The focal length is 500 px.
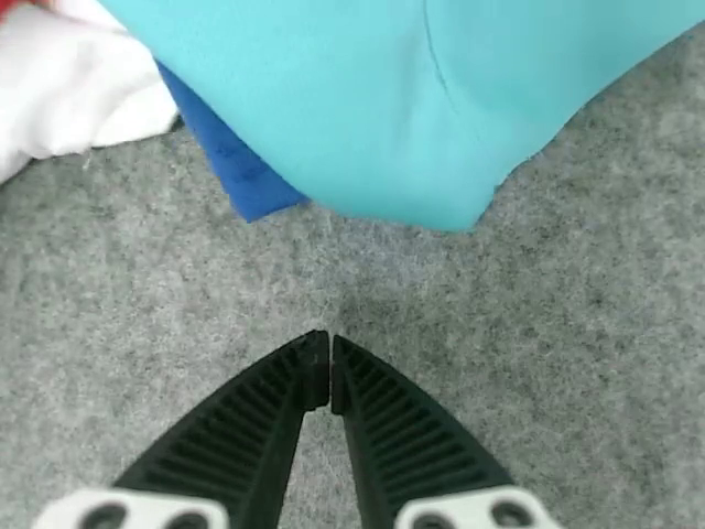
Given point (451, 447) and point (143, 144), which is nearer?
point (451, 447)

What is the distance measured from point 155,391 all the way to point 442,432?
0.283 ft

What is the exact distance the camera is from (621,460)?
132mm

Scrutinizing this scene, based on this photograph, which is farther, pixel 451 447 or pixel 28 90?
pixel 28 90

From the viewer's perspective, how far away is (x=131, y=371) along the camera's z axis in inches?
5.50

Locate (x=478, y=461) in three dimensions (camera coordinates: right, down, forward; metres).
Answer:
(0.020, 0.033, 0.085)

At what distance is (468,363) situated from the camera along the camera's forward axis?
0.446 feet

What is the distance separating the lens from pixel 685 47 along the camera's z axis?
0.142 m

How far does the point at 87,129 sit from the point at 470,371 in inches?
4.95

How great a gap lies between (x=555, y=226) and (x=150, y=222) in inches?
4.54

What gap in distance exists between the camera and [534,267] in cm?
13.8

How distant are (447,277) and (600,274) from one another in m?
0.042

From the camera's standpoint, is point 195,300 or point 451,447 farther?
point 195,300

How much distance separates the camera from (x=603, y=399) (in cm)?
13.4

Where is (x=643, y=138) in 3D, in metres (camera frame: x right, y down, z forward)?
(0.079, -0.036, 0.140)

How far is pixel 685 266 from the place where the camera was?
0.136 m

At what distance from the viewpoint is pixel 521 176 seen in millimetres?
141
